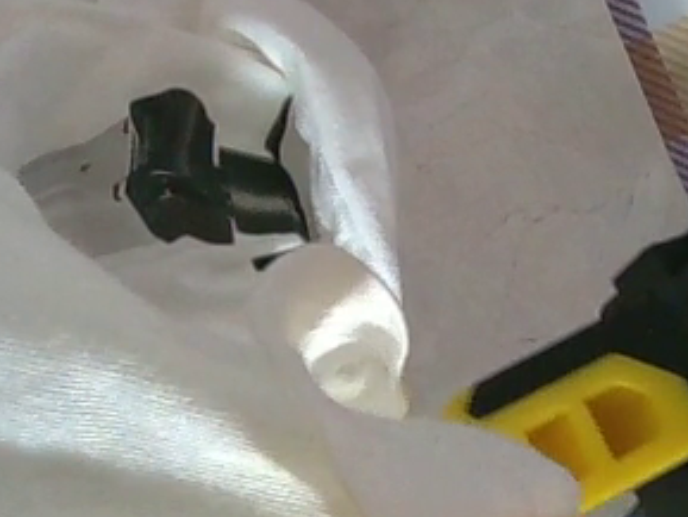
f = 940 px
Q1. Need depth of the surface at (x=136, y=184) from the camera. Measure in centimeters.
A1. 34.2

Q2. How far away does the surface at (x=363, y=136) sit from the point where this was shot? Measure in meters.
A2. 0.374

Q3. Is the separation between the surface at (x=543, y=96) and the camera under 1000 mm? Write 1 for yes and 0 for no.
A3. 1

